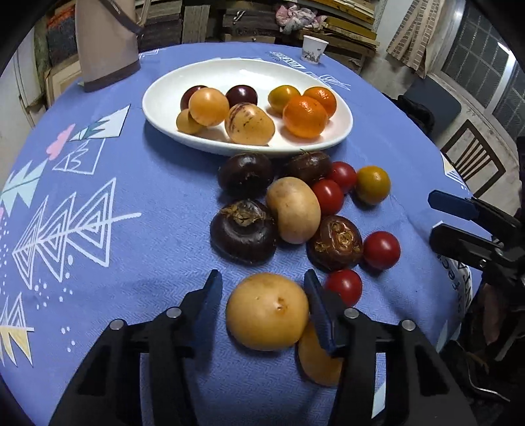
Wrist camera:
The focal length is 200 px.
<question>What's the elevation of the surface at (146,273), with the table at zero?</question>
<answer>0.0 cm</answer>
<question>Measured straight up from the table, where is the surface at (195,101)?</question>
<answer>5.0 cm</answer>
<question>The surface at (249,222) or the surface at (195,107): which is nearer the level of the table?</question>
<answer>The surface at (249,222)</answer>
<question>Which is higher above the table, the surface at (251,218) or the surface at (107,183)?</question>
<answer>The surface at (251,218)</answer>
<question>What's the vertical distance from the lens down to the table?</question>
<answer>13.1 cm</answer>
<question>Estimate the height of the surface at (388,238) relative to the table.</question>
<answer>2.5 cm</answer>
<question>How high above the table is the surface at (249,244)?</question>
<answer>2.0 cm</answer>
